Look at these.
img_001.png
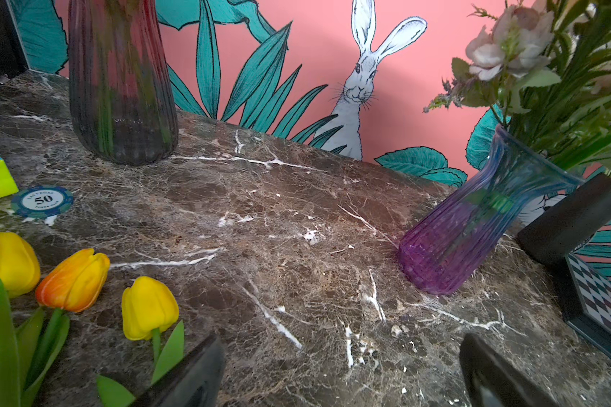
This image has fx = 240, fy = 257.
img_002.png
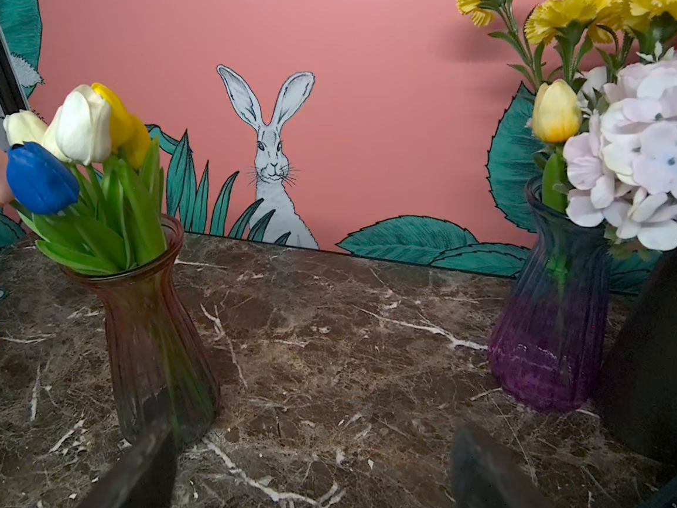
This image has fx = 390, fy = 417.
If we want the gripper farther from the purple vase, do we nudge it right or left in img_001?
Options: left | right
left
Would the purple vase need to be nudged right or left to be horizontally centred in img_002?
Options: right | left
left
